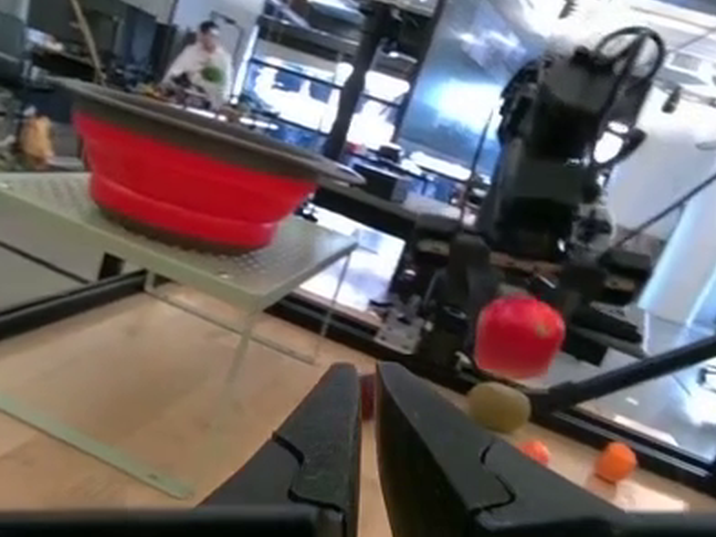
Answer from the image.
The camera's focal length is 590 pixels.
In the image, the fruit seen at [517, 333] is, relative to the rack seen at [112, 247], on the right.
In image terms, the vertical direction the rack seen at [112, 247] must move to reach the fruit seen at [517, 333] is down.
